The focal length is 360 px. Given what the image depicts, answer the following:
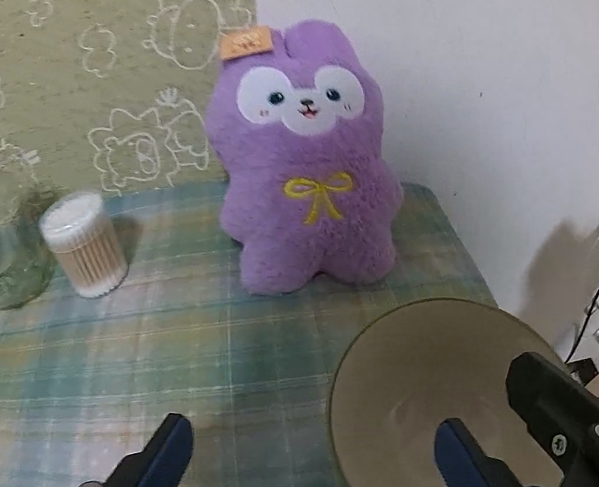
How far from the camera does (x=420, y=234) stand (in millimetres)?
314

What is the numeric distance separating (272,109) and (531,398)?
0.714 feet

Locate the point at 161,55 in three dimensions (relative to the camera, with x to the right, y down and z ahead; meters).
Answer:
(-0.121, -0.175, 0.275)

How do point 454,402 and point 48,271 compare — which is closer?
point 454,402

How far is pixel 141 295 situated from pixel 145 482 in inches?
8.38

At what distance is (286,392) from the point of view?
19.9cm

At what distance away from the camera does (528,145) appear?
1.203 feet

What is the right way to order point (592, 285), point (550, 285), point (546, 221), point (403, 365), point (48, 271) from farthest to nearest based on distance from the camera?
point (550, 285)
point (546, 221)
point (592, 285)
point (48, 271)
point (403, 365)

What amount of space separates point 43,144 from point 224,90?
21.7 cm

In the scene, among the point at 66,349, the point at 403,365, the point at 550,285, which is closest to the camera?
the point at 403,365

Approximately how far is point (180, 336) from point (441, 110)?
0.326 meters

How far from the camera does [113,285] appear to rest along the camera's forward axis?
0.876ft

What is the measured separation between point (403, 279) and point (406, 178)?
0.165 metres

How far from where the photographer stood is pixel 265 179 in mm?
231

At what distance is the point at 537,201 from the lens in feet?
1.391

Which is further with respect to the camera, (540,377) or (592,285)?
(592,285)

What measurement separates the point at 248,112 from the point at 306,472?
22.7 centimetres

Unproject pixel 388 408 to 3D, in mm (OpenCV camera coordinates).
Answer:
(42, 76, 150)

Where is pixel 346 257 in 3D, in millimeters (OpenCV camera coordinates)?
(32, 10, 246)

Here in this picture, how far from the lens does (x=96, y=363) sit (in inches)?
8.44

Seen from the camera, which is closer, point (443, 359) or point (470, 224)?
point (443, 359)

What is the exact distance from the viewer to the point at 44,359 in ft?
0.706

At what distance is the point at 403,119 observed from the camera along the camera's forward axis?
344 millimetres
